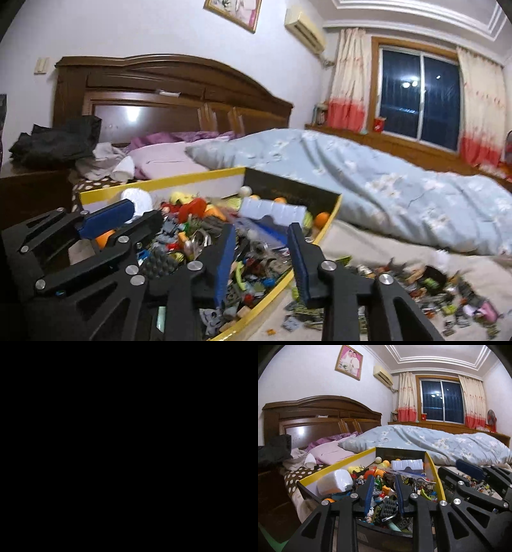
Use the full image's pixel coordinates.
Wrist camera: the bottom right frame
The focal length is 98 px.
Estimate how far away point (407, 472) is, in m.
0.32
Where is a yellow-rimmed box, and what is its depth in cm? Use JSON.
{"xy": [433, 468], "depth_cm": 29.1}
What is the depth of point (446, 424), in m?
2.01
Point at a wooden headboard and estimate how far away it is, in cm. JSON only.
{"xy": [321, 421], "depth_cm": 80.9}
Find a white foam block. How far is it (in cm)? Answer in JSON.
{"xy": [334, 483], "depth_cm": 18.6}
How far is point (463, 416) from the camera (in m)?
2.03
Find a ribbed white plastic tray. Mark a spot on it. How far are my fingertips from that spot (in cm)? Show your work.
Where the fingertips would meet: at (384, 477), depth ≈ 13.1 cm
Ribbed white plastic tray: at (407, 464), depth ≈ 33.3 cm
Ahead = object depth - fingertip depth = 33.3 - 13.1 = 20.2 cm
Right of the fingertips ≈ 7.8 cm
Down from the fingertips ≈ 0.7 cm
Total distance = √(ahead² + right² + down²) = √(20.2² + 7.8² + 0.7²) = 21.7 cm
